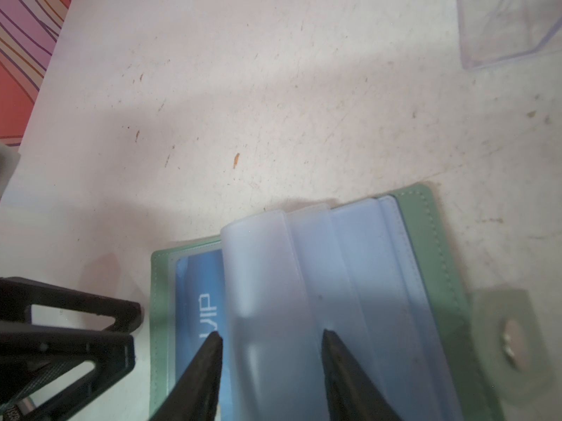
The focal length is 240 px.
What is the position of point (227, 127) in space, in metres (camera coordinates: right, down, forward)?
(-0.037, -0.054, 0.161)

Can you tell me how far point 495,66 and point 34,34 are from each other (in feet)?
2.10

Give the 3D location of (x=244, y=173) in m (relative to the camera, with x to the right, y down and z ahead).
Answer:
(-0.023, -0.021, 0.146)

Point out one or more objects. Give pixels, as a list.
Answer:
- curled sleeve [263, 277]

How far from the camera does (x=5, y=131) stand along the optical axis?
374mm

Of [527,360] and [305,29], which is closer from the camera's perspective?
[527,360]

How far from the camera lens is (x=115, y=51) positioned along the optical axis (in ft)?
0.88

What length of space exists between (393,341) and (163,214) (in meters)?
0.16

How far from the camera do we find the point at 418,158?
0.11 meters

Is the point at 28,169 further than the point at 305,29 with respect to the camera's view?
Yes

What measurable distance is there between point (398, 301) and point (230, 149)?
4.82 inches

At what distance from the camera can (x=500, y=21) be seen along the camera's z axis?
0.10 metres

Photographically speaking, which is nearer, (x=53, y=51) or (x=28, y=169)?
(x=28, y=169)

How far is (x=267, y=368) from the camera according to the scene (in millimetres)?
95

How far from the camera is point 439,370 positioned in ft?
0.28

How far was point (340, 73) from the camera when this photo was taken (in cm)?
13.2

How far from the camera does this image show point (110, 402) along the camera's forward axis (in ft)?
0.51

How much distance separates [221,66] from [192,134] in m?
0.05
